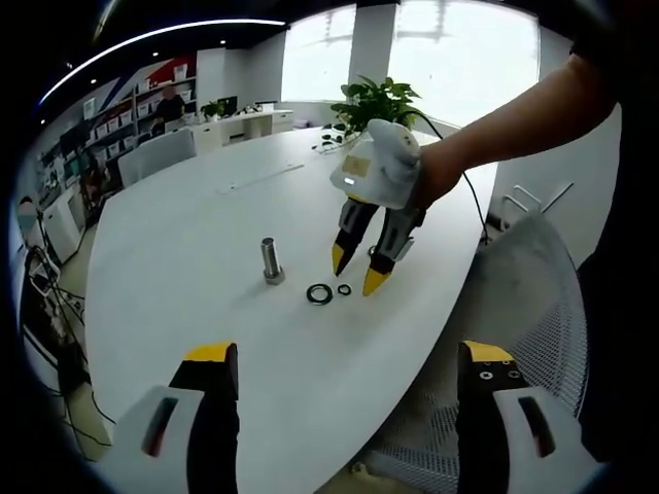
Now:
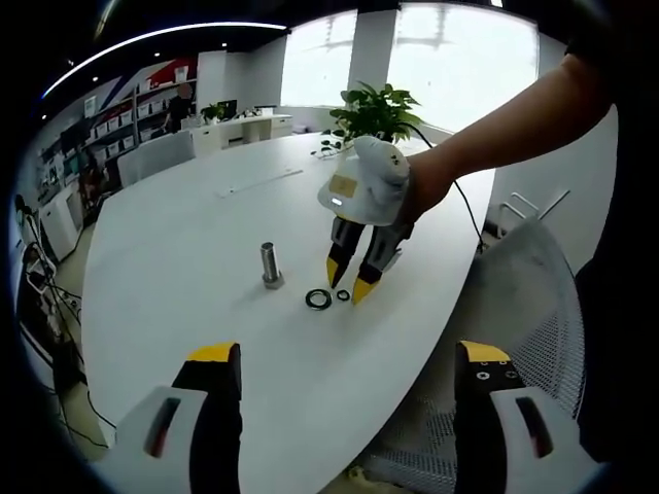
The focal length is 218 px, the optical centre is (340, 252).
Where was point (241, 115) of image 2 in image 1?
[242, 112]
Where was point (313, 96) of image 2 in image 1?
[314, 91]
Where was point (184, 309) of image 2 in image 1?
[186, 306]
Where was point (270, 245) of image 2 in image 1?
[270, 240]
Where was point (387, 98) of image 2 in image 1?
[388, 91]
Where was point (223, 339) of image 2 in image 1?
[222, 337]
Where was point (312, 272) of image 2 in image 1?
[313, 266]
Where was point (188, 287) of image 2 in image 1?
[190, 285]
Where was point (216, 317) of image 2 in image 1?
[218, 314]
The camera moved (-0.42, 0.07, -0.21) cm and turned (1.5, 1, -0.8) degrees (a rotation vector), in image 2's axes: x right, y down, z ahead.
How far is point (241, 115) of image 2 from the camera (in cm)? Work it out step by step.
In image 1: (242, 112)
Lens distortion: too large to triangulate
Estimated depth ≈ 253.6 cm
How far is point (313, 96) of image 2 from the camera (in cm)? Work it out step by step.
In image 1: (314, 91)
Lens distortion: too large to triangulate
Estimated depth ≈ 276.9 cm
